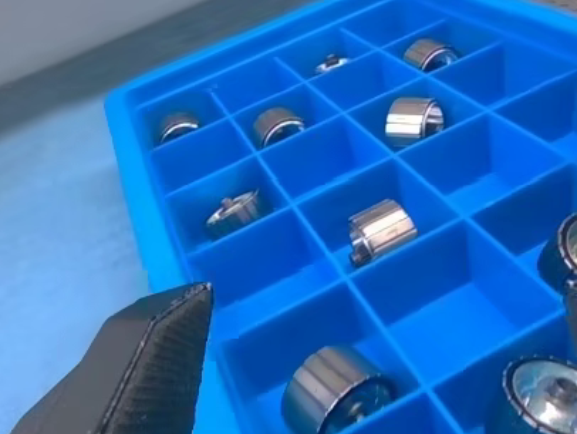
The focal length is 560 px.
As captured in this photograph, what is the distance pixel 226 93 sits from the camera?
38.3cm

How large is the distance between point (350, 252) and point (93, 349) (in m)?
0.17

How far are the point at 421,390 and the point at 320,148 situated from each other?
0.17m

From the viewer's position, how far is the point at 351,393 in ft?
0.56

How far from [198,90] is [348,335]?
0.23 meters

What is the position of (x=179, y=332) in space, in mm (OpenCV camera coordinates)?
(-17, 18, 87)

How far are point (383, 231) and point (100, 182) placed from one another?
0.27 metres

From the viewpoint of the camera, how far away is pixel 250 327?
0.20 metres

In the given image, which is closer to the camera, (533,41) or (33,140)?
(533,41)

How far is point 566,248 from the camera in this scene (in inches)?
7.41

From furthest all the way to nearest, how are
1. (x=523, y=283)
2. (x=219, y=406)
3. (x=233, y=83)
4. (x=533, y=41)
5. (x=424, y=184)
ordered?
1. (x=233, y=83)
2. (x=533, y=41)
3. (x=424, y=184)
4. (x=523, y=283)
5. (x=219, y=406)

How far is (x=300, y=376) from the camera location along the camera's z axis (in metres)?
0.18

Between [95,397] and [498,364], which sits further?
[498,364]

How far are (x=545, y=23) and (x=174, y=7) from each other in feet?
1.66

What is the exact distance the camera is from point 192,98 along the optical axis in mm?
381

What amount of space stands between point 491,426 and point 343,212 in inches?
4.80

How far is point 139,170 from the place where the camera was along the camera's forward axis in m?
0.29

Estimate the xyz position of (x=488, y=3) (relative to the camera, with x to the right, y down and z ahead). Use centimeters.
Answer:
(11.3, -12.1, 31.3)

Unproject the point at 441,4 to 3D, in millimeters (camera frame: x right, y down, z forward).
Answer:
(98, -136, 357)

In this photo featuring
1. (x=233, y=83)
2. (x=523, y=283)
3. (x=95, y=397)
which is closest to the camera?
(x=95, y=397)

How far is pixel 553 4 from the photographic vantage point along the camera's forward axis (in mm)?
427

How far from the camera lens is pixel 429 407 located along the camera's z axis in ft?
0.52

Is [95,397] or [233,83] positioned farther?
[233,83]
